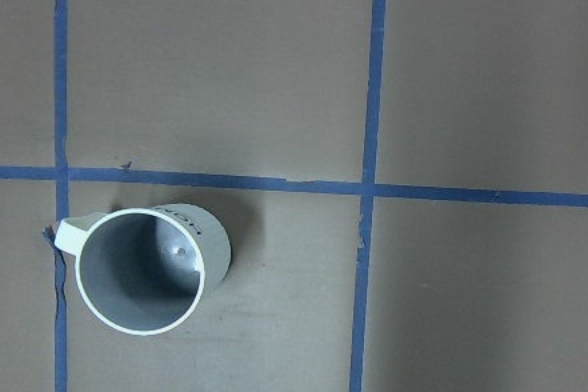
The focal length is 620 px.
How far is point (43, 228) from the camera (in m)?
0.492
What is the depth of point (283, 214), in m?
0.488
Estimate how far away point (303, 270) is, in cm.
49.3
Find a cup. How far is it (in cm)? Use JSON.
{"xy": [148, 263], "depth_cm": 49.3}
